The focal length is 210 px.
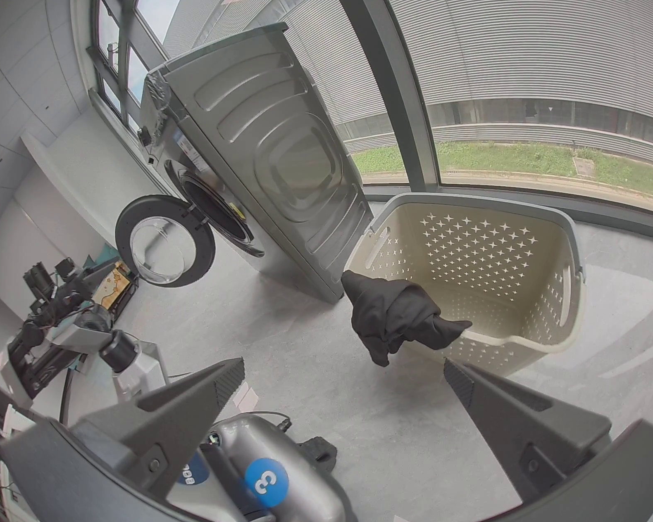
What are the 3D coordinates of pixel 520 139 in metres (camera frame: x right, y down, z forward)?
(0.626, -0.392, 0.472)

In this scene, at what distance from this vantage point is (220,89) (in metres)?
0.347

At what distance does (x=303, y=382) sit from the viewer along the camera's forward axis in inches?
25.97

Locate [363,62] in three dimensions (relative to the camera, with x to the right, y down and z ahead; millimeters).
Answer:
(120, -684, 559)

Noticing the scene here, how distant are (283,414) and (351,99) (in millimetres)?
1163

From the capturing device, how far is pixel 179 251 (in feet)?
2.536

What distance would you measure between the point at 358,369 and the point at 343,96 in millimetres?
992

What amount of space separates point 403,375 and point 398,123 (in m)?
0.764

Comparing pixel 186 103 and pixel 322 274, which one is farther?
pixel 322 274

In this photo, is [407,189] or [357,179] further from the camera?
[407,189]

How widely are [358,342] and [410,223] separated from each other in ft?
1.328

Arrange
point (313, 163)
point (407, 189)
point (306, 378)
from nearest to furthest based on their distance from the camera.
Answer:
1. point (313, 163)
2. point (306, 378)
3. point (407, 189)

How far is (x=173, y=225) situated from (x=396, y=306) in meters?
0.892

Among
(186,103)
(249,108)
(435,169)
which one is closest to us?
(186,103)

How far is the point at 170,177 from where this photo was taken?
0.653 metres

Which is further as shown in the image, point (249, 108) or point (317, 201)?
point (317, 201)

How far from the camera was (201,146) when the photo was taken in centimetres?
36.0

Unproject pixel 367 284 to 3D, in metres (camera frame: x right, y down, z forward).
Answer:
(0.066, 0.039, 0.343)

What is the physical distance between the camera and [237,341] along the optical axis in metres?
0.921

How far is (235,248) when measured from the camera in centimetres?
96.5

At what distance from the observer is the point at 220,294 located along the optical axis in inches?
48.62

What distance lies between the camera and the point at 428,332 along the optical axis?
0.289m

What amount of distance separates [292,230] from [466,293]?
0.543m
